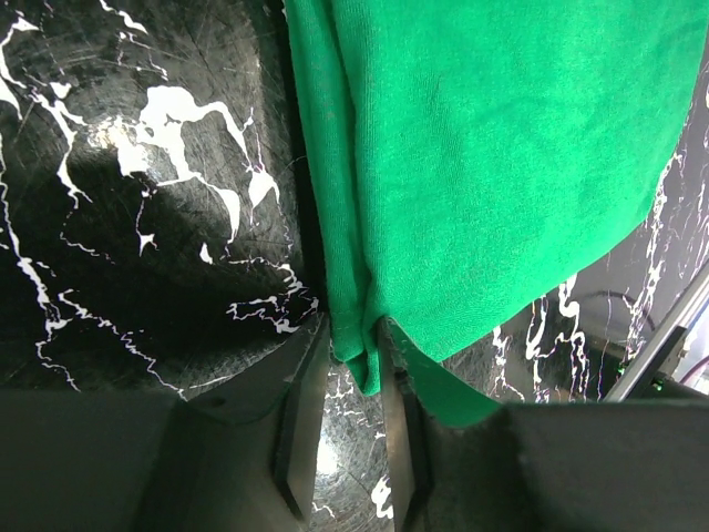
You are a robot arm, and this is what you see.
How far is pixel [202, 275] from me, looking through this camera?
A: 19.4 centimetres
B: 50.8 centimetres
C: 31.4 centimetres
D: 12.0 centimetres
D
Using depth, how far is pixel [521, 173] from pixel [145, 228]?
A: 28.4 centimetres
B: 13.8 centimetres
B
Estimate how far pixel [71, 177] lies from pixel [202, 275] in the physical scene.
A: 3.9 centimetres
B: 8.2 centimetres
A
